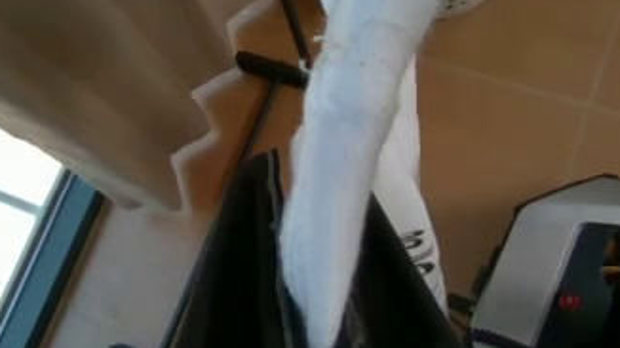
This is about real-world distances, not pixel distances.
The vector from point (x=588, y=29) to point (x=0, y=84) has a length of 1.2 m.
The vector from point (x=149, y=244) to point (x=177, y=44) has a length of 0.5 m.
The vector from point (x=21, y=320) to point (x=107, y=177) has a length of 0.5 m.
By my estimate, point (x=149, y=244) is 1.5 m from the camera.
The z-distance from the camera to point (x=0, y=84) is 0.8 m.
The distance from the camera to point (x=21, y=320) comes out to 1.4 m.
